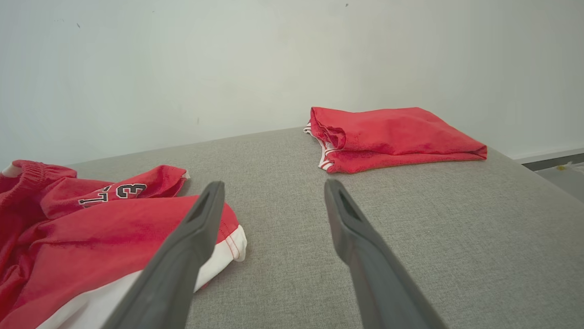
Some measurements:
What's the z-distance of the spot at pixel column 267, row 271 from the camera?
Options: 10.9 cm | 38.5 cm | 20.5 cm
20.5 cm
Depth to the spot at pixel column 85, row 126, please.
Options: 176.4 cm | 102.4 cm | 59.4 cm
59.4 cm
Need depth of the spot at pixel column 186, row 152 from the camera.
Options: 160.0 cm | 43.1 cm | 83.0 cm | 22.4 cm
43.1 cm
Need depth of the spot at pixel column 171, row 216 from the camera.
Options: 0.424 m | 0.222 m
0.222 m
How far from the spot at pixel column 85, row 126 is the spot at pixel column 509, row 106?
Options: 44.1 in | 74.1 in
44.1 in
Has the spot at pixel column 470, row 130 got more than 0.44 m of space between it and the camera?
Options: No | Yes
Yes
